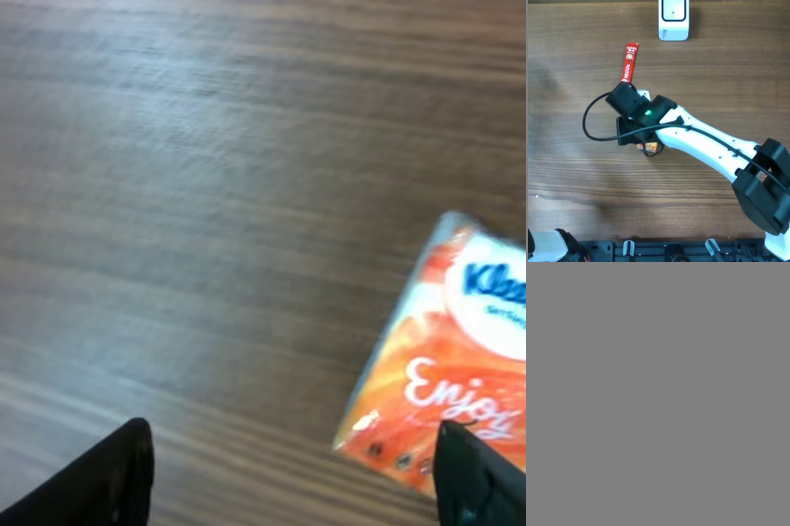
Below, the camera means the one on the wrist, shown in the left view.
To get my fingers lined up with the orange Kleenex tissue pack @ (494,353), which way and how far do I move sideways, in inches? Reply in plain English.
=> The horizontal offset in the image from the tool tip to the orange Kleenex tissue pack @ (494,353) is 2.0 inches to the right.
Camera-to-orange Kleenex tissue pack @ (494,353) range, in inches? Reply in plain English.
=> In camera coordinates, the orange Kleenex tissue pack @ (494,353) has a depth of 4.7 inches.
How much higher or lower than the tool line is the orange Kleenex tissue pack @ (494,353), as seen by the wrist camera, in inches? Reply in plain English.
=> In the end effector's frame, the orange Kleenex tissue pack @ (494,353)'s up/down displacement from the approach line is 0.1 inches up.
